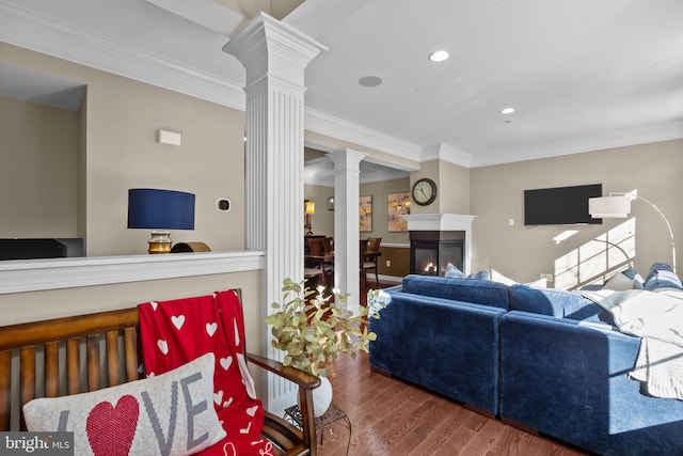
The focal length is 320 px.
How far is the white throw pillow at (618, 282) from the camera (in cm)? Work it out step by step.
Edges: (603, 285), (633, 288)
Real size ≈ 26.7 cm
Size in the image = √((633 - 603)² + (288 - 285)²) = 30 px
Distance = focal length × real size / size in the image = 320 × 26.7 / 30 = 284.8 cm
